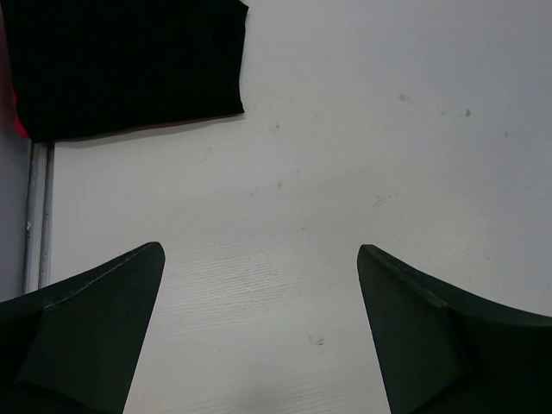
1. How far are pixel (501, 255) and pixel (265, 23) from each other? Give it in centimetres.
roughly 45.9 cm
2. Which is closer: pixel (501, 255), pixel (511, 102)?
Pixel (501, 255) is the nearer one.
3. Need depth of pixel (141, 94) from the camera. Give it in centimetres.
Somewhere near 41.0 cm.
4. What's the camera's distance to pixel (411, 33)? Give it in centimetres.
52.1 cm.
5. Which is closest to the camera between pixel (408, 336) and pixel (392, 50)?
Looks like pixel (408, 336).
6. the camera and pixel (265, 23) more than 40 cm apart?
Yes
